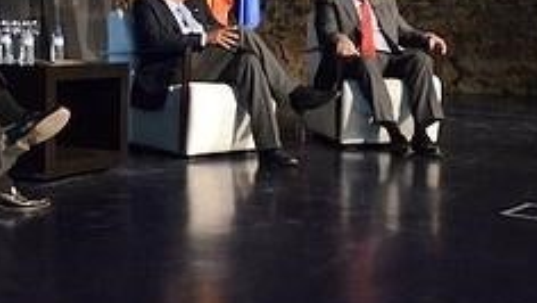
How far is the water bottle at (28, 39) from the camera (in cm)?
446.5
